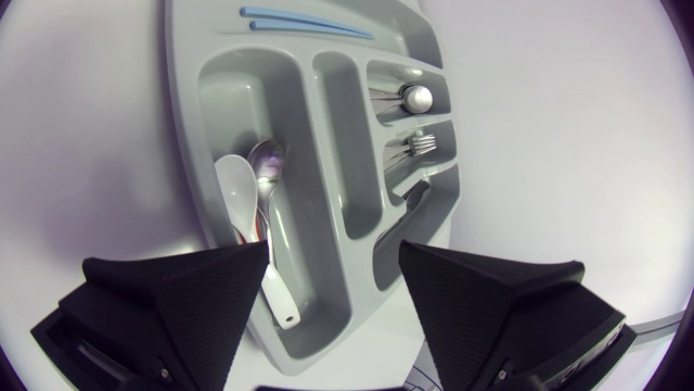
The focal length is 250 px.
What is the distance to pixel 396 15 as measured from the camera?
25.4 centimetres

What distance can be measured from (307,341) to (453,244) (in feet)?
2.03

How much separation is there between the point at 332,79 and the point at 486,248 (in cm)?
64.6

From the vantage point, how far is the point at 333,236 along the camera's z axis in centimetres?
14.9

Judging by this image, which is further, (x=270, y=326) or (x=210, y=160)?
(x=270, y=326)

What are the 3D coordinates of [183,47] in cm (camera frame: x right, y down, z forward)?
(-6.6, -5.8, 7.9)

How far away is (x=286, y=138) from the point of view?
145 mm

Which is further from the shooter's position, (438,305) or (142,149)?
(142,149)

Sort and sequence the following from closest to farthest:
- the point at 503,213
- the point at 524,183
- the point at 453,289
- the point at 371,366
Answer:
the point at 453,289
the point at 371,366
the point at 524,183
the point at 503,213

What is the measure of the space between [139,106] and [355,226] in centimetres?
15.8

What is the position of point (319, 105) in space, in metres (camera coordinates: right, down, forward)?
(-0.010, -0.044, 0.135)

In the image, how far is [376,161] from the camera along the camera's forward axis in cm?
17.4

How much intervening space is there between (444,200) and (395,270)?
0.18 meters

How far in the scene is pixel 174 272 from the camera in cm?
4.7

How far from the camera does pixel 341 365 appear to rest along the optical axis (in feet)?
0.71

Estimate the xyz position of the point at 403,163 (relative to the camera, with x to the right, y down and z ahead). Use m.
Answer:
(0.083, -0.024, 0.299)

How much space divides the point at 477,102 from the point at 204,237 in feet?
1.91

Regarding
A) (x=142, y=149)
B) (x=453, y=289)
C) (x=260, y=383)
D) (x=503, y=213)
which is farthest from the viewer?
(x=503, y=213)

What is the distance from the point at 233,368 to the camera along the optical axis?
123 mm

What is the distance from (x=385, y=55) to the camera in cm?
18.2

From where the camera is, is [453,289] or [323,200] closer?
[453,289]

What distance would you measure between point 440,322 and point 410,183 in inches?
8.44

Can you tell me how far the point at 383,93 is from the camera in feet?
0.87
